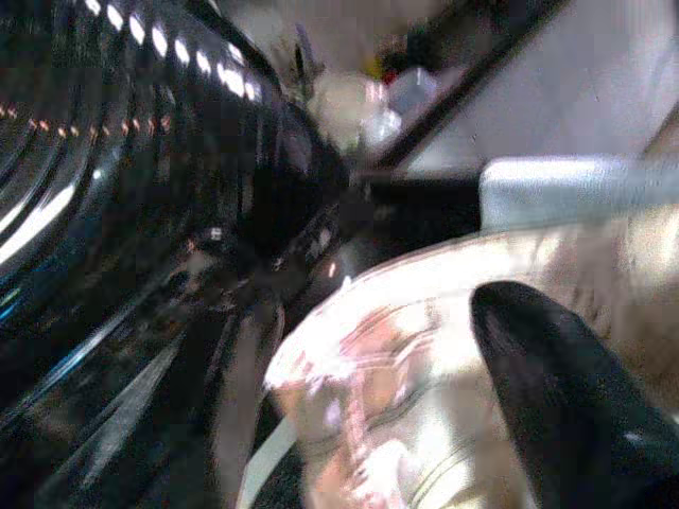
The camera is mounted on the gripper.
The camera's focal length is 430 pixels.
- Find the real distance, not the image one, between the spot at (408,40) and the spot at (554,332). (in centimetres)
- 111.2 cm
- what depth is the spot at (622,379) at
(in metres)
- 0.064 m
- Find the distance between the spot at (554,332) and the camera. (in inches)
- 2.9 in
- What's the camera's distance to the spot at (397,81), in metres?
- 0.966 m
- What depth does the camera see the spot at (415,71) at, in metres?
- 0.962 m
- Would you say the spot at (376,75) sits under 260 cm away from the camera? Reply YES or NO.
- YES
